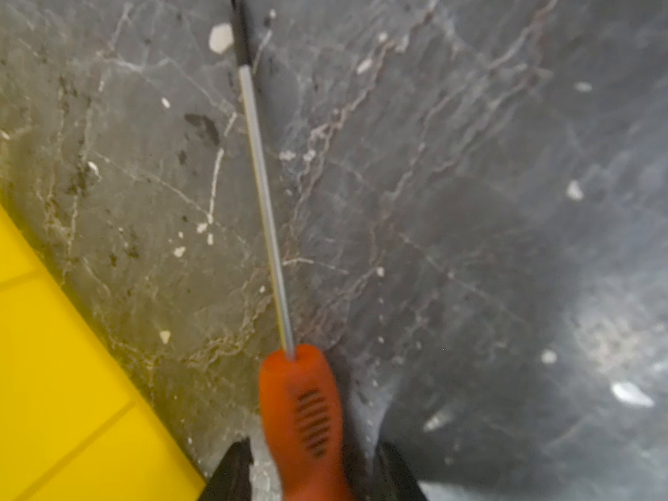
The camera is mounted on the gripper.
From this vantage point, how far off is point 460,416?
0.088 metres.
For point 432,408 and point 601,226, whose distance to the camera is larger?
Point 432,408.
please estimate depth for point 349,209
0.083 metres.
Does point 370,376 sit beyond the 0.06 metres mark from the camera? Return a boolean.
True
